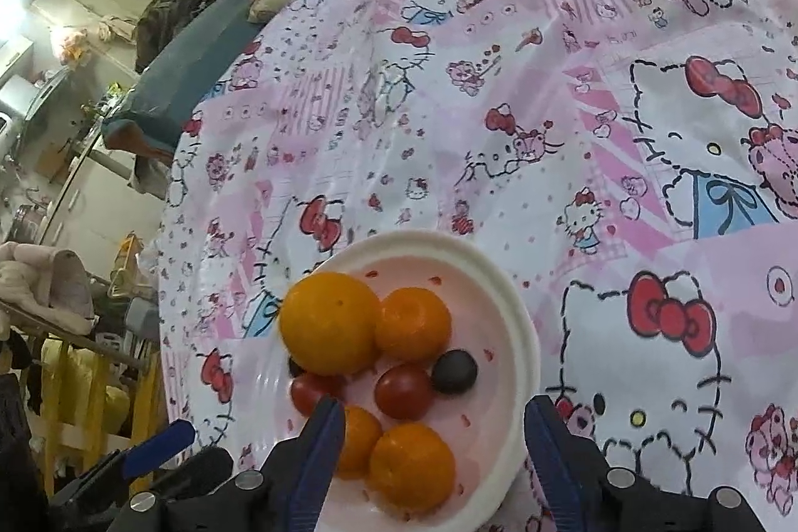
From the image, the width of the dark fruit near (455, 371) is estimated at 0.9 inches.
